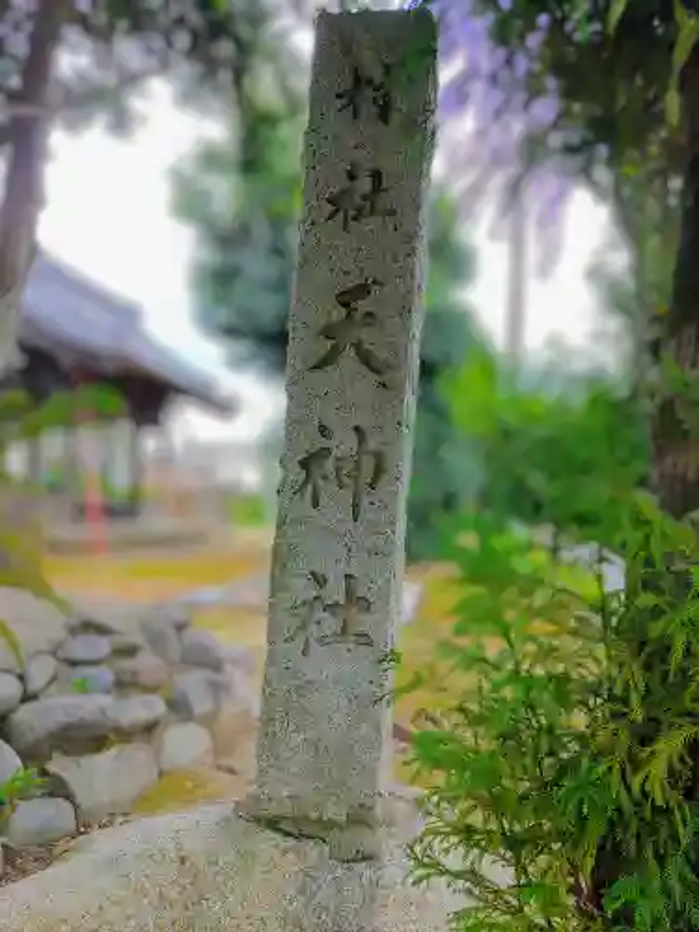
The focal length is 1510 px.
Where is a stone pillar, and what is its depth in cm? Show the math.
Position in the image: (347, 429)
Edge pixels: (317, 832), (377, 19)
Size in the image = sqrt((377 - 317)**2 + (832 - 19)**2) = 815 px
Actual size ~ 147.3 cm
Depth = focal length * actual size / size in the image = 1510 * 147.3 / 815 = 272.9 cm
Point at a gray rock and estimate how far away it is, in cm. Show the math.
Position in the image: (79, 724)
Edge pixels: (8, 735), (164, 709)
Size in the image = sqrt((164 - 8)**2 + (735 - 709)**2) = 158 px
Actual size ~ 32.8 cm
Depth = focal length * actual size / size in the image = 1510 * 32.8 / 158 = 313.5 cm
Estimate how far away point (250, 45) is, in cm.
373.1
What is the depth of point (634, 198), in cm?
330.2
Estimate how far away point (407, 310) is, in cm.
272.3
